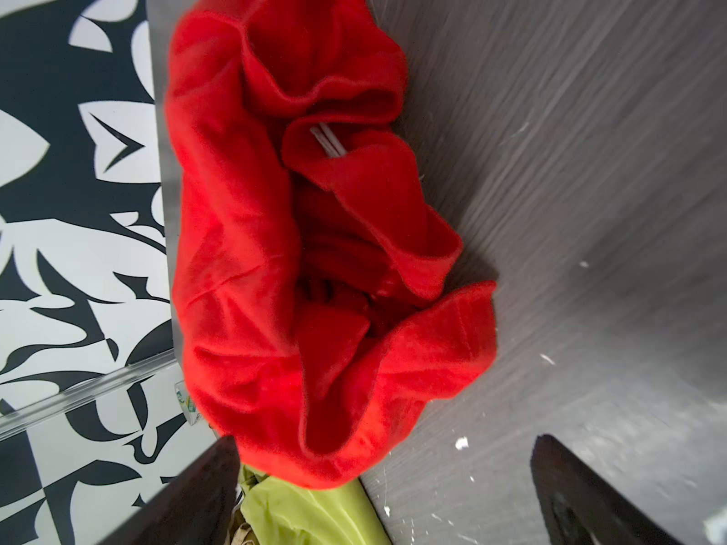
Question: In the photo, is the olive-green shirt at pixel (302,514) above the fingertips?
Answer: No.

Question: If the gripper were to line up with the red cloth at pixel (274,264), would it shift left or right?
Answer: Confirmed: left.

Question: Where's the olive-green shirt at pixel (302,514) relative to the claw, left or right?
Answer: From what I can see, left.

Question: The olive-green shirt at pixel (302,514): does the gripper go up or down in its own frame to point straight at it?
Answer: It's down in the gripper's frame.

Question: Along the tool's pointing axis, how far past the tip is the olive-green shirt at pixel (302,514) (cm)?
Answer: It's 11.9 cm.

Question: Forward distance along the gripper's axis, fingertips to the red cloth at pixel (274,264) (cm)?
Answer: Something like 4.7 cm.

